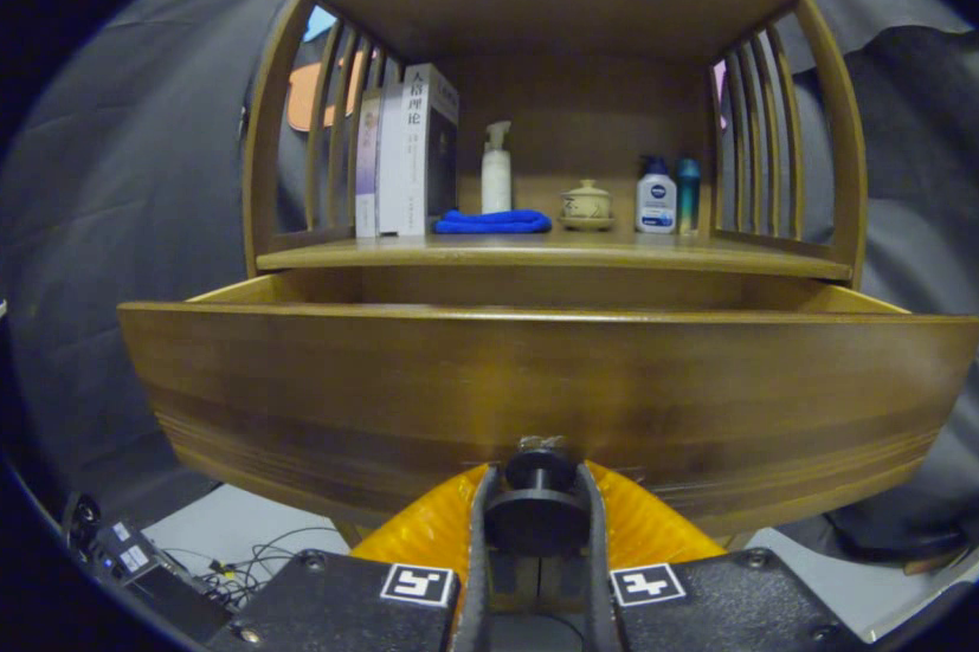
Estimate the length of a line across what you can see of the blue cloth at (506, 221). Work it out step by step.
Real size: about 14.3 cm
Endpoints: (438, 221), (551, 221)
Size in pixels = 551 - 438 = 113 px
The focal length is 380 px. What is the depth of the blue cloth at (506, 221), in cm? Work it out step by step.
Depth = focal length * real size / size in pixels = 380 * 14.3 / 113 = 48.1 cm
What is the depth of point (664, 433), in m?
0.150
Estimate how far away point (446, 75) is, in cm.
51.4
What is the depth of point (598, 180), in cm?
57.7
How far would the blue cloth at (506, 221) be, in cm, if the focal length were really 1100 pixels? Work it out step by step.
Depth = focal length * real size / size in pixels = 1100 * 14.3 / 113 = 139.2 cm
